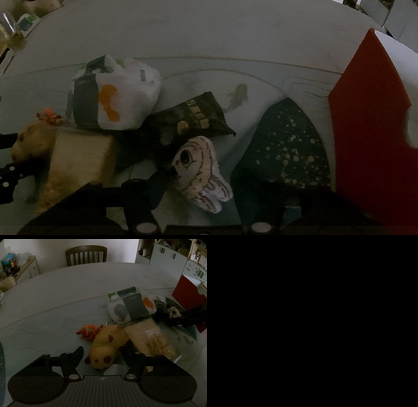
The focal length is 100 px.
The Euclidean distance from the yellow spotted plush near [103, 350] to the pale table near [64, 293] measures 22.9 cm.
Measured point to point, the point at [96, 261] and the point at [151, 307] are 105.1 cm apart.
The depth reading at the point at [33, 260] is 59.7 cm.
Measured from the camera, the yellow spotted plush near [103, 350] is 13.0 cm away.
